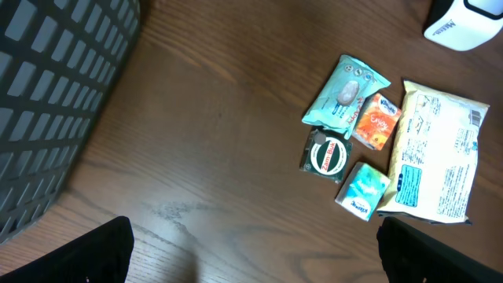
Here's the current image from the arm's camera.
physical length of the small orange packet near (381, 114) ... 0.074 m.
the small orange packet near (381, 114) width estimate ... 0.053 m.
